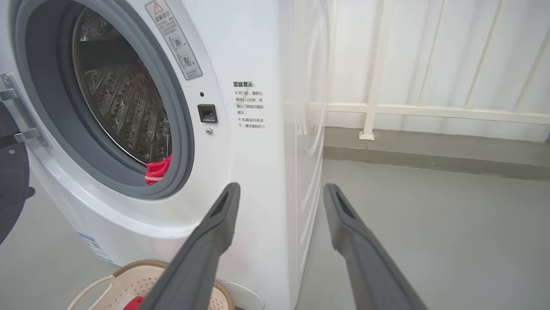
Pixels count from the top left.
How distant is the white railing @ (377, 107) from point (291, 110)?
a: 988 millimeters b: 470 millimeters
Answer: a
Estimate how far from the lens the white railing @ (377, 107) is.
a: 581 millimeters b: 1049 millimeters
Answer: b
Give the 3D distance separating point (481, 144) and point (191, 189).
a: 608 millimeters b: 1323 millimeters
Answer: b
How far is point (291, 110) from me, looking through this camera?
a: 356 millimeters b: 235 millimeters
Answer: b
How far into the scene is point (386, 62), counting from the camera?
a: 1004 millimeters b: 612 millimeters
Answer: a
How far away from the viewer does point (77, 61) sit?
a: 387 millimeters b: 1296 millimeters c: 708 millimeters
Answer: a
